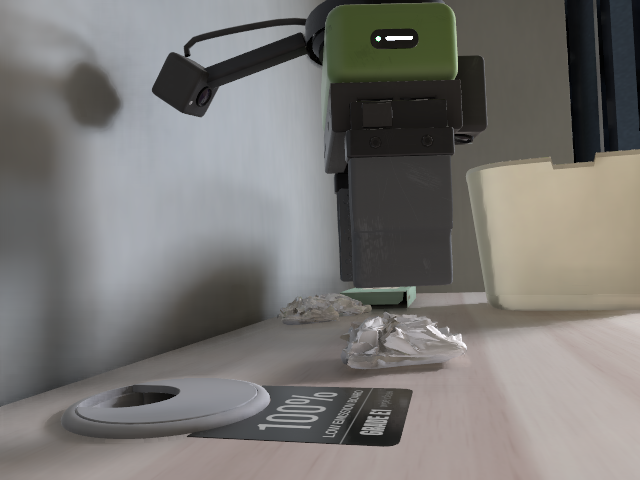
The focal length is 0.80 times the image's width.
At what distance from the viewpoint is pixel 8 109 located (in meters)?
0.200

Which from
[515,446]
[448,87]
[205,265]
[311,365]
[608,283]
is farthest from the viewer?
[608,283]

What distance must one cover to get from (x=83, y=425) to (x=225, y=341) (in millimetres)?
179

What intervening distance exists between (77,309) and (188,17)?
217 millimetres

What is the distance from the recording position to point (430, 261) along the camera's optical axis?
0.656 feet

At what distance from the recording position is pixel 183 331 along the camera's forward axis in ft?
1.062

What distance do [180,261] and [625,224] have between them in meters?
0.350

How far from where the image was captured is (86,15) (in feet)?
0.812

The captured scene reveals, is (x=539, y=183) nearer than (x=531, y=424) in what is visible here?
No

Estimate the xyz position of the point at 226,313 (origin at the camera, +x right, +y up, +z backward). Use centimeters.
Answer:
(-7.0, -5.5, -38.7)

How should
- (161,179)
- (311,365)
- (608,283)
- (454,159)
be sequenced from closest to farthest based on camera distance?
(311,365), (161,179), (608,283), (454,159)

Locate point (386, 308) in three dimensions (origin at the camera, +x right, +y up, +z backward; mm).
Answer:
(67, -69, -524)

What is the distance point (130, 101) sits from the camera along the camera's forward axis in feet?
0.917

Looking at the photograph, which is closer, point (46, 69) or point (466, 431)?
point (466, 431)

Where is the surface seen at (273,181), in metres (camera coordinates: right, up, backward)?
(-0.046, 0.057, -0.509)

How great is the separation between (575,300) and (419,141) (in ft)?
1.007

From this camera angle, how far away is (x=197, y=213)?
0.349 metres

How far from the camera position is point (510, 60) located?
1.013 metres

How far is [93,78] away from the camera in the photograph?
25.0 cm

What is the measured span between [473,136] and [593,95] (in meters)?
0.975

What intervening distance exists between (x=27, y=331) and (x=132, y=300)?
71 mm

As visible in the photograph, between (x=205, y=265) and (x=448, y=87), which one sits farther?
(x=205, y=265)

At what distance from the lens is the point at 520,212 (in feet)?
1.456
